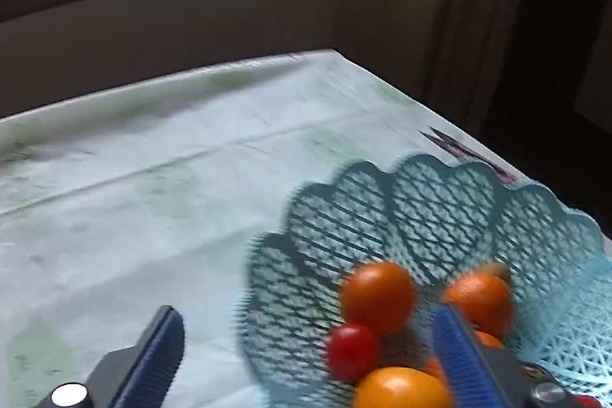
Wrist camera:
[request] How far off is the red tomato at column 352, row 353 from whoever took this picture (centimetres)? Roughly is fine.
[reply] About 17 cm from the camera.
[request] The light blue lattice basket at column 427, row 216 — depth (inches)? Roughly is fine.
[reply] The camera is 10 in from the light blue lattice basket at column 427, row 216.
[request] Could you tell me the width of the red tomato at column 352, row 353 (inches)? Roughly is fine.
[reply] Somewhere near 1 in.
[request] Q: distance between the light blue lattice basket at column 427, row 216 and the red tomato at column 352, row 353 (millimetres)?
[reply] I get 106 mm.
